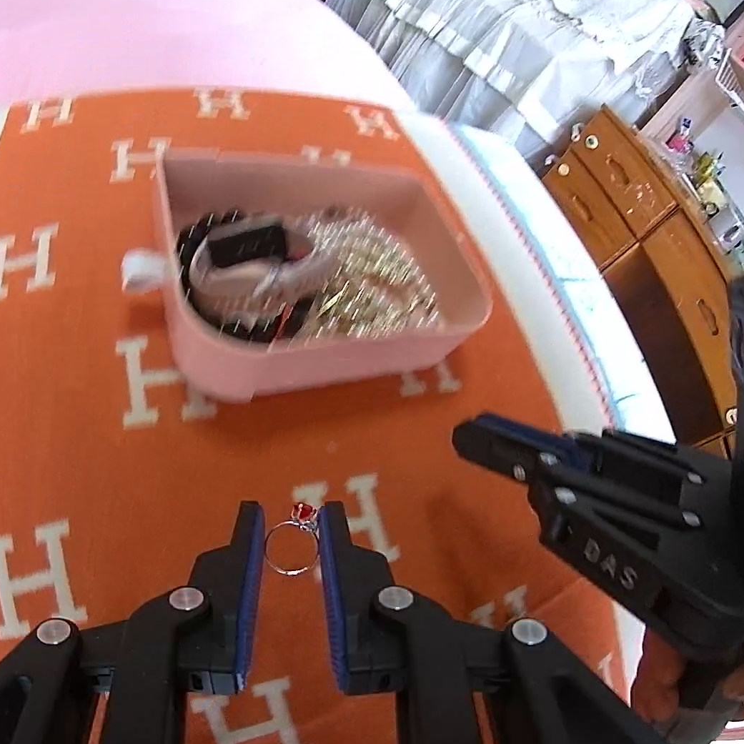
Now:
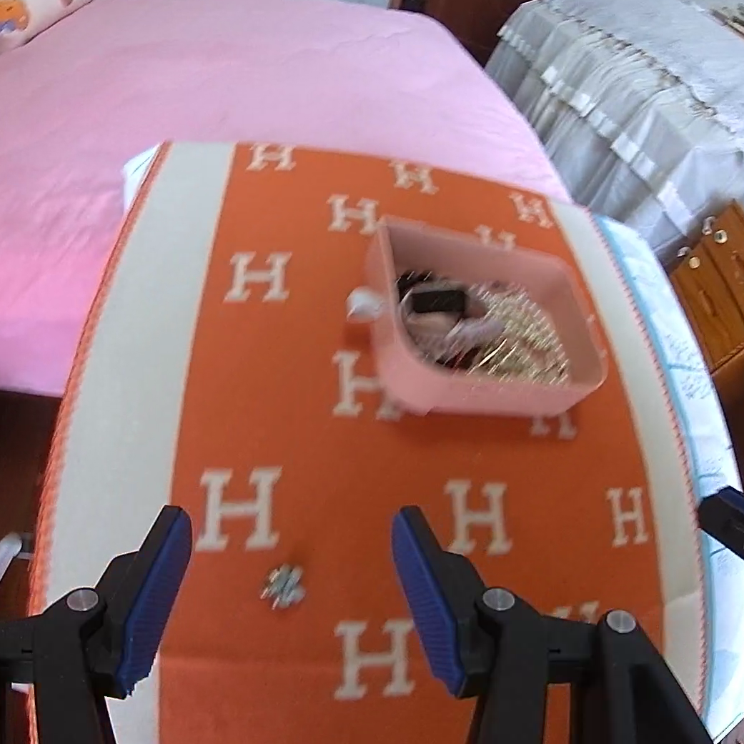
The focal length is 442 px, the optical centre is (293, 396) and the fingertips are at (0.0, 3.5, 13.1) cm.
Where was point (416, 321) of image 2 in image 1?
[220, 278]
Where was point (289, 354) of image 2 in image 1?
[59, 357]
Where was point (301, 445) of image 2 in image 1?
[91, 479]
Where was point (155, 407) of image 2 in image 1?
out of view
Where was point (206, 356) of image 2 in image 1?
out of view
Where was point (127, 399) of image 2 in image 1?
out of view
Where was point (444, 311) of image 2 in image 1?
[258, 258]
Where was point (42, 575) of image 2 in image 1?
out of view
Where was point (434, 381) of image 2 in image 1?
[246, 355]
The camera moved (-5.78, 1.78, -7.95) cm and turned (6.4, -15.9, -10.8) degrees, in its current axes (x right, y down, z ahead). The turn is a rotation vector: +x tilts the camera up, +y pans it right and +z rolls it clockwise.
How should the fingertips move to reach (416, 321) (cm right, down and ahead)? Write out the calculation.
Match in image 1: (220, 278)
Lens distortion: too large to triangulate
Estimated depth ≈ 34.1 cm
Right of the camera ≈ 9.8 cm
Down from the camera ≈ -6.0 cm
From the fingertips = (right, down, depth) - fingertips = (9.8, -6.0, 34.1) - (0.0, 3.5, 13.1) = (9.8, -9.5, 21.0) cm
Between the fingers? no
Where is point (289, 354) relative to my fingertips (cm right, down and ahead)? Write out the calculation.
Match in image 1: (59, 357)
Lens distortion: too large to triangulate
Estimated depth ≈ 32.9 cm
Right of the camera = (x - centre x) * depth / focal length = (289 - 293) * 32.9 / 442 = -0.3 cm
Down from the camera = (y - centre y) * depth / focal length = (354 - 396) * 32.9 / 442 = -3.1 cm
From the fingertips = (right, down, depth) - fingertips = (-0.3, -3.1, 32.9) - (0.0, 3.5, 13.1) = (-0.3, -6.6, 19.8) cm
Between the fingers? no
